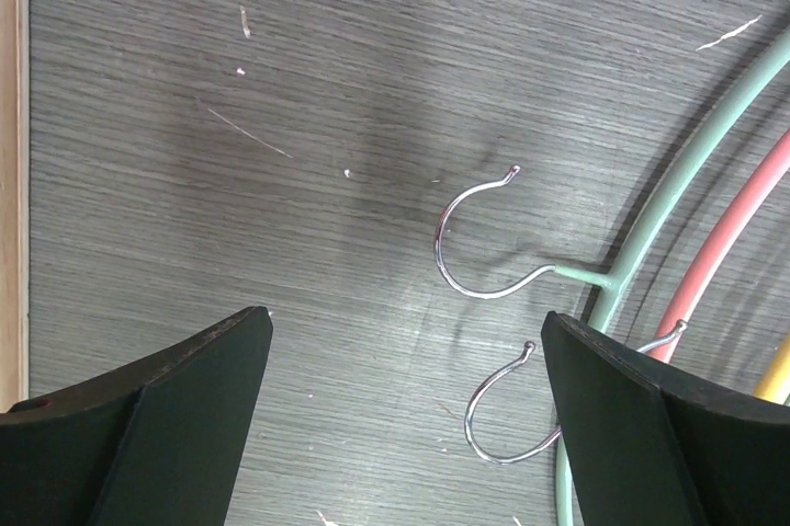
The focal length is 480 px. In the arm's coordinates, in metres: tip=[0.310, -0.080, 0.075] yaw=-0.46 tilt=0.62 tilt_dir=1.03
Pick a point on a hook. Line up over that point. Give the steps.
Hook: at (503, 181)
Spot straight below the gripper: (397, 271)
Gap right in the picture ≈ 0.040 m
Gap up in the picture ≈ 0.041 m
Picture right, in the arm's axes = (cos(yaw), sin(yaw)) = (cos(-0.46), sin(-0.46)) = (0.896, -0.444)
Picture up, in the arm's axes = (-sin(yaw), cos(yaw)) = (0.444, 0.896)
Move = gap right × picture right + gap up × picture up = 0.040 × (0.896, -0.444) + 0.041 × (0.444, 0.896) = (0.054, 0.019) m
Goal = tip + move = (0.310, -0.080) + (0.054, 0.019) = (0.364, -0.061) m
Length of the move = √(0.054² + 0.019²) = 0.057 m
Lined up before moving (within 0.02 m)? 0.057 ≥ 0.02, so no
